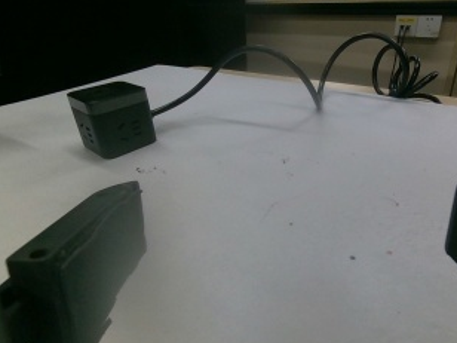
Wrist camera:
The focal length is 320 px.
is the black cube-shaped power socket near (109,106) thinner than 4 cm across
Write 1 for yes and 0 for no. 0
